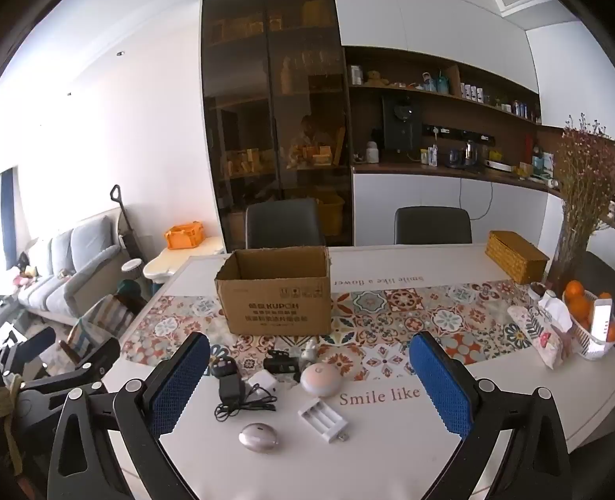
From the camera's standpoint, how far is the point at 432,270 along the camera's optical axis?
71.8 cm

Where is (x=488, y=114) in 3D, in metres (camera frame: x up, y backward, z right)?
(1.093, -1.284, 1.408)

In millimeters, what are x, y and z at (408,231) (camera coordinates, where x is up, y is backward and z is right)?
(79, -908, 402)

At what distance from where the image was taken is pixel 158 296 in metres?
0.697

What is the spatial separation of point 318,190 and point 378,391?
1.269 m

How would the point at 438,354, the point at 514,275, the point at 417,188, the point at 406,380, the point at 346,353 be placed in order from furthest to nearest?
the point at 417,188, the point at 514,275, the point at 346,353, the point at 406,380, the point at 438,354

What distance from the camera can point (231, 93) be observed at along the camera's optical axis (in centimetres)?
116.4

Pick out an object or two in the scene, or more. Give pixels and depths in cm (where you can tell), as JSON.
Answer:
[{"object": "woven basket", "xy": [517, 256], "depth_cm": 58.3}, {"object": "white battery charger", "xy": [324, 419], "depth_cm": 32.4}, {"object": "dark glass cabinet", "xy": [275, 124]}, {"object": "white plug", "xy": [263, 382], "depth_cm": 37.4}, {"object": "round pinkish puck", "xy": [320, 380], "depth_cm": 37.0}, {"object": "white bench", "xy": [385, 447], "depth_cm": 26.3}]

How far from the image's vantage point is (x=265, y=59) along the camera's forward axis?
106.4 centimetres

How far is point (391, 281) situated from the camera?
2.244 ft

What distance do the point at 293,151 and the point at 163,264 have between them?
3.810 feet

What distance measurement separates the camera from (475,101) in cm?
112.1

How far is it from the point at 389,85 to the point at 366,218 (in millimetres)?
897

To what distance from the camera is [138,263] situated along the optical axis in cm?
149.2

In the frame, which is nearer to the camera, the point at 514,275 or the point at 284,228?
the point at 514,275

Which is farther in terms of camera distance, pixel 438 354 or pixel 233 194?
pixel 233 194

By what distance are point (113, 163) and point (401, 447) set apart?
106.90 inches

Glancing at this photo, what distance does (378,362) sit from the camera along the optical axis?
42.6 cm
